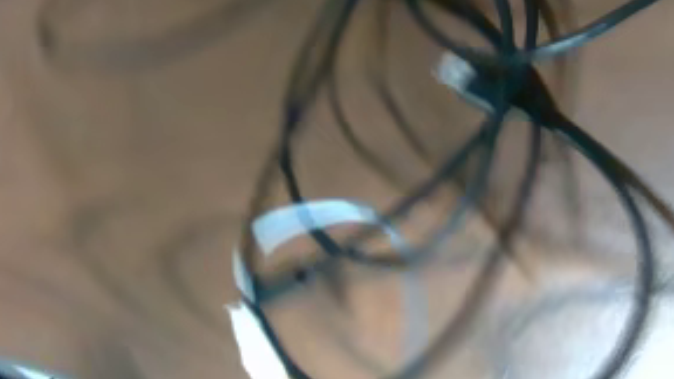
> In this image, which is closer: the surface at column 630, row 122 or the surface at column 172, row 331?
surface at column 630, row 122
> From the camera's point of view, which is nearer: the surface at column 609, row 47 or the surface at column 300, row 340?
surface at column 609, row 47
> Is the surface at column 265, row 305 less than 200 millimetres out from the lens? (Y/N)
N.
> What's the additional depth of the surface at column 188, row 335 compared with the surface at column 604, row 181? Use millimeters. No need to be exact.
164
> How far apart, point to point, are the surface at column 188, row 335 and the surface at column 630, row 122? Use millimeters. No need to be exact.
273
